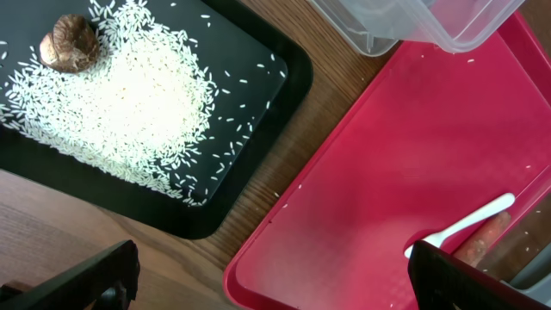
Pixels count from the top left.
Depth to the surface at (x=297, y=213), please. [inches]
12.0 in
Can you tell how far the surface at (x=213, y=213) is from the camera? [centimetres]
26.3 cm
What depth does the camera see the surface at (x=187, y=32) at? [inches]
8.7 in
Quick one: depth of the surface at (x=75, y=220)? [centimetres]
25.9 cm
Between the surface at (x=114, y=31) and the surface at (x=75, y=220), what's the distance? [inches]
6.9 in
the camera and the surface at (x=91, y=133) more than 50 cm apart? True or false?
false
